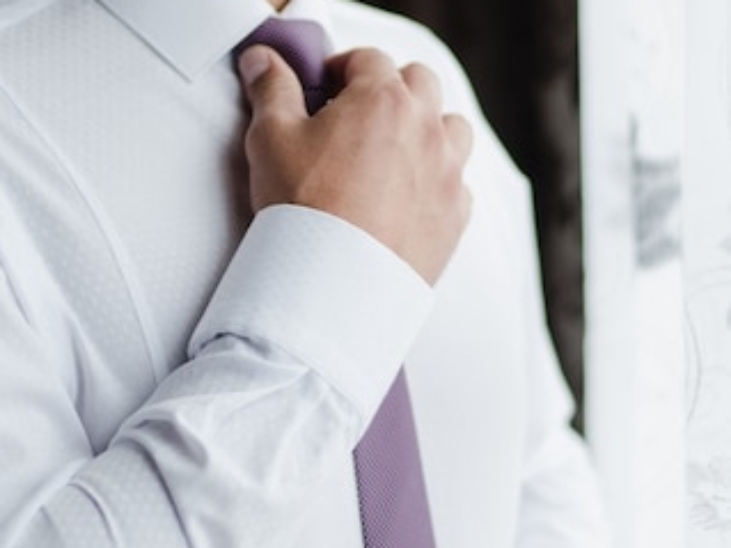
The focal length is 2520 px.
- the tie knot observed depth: 1216 mm.
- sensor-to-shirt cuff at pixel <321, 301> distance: 1094 mm.
